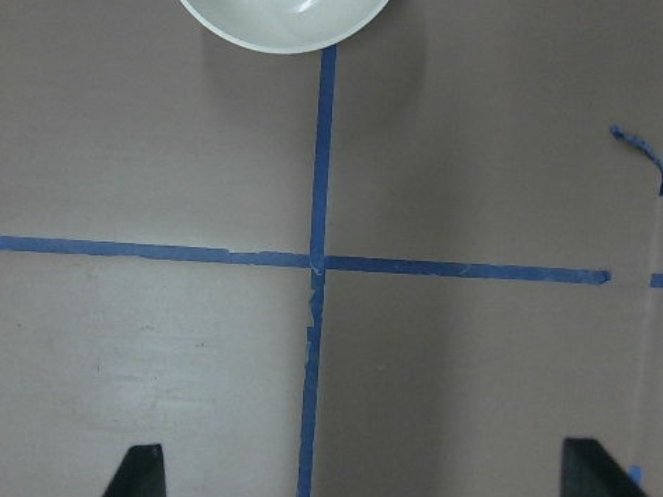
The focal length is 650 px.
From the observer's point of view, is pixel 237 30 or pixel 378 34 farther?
pixel 378 34

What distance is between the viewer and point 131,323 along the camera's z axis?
457 mm

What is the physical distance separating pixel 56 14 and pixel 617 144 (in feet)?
1.304

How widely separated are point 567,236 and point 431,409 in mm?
156

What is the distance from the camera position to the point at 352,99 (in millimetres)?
445

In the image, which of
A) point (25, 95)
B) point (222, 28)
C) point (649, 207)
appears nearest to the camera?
point (222, 28)

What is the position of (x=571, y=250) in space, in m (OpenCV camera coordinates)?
(0.169, 0.001, 0.464)

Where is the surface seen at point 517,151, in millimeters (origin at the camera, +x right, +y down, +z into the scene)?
(129, -68, 454)

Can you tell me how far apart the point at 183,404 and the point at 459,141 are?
270 mm

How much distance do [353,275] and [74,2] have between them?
26.9cm

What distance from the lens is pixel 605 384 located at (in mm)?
477

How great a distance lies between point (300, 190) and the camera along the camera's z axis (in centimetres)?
45.1

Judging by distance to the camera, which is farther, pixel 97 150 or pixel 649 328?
pixel 649 328

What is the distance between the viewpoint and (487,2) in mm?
440

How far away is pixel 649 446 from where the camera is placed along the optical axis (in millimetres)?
485

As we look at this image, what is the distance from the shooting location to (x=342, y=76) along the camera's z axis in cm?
44.2

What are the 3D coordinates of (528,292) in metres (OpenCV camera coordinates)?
(0.139, 0.031, 0.466)

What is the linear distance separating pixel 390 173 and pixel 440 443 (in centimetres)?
19.8

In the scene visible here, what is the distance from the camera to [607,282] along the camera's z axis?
18.43 inches

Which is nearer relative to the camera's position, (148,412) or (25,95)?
(25,95)

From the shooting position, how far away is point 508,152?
0.454 m

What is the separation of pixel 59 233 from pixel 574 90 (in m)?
0.372

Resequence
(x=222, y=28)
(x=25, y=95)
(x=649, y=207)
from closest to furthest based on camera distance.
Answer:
1. (x=222, y=28)
2. (x=25, y=95)
3. (x=649, y=207)
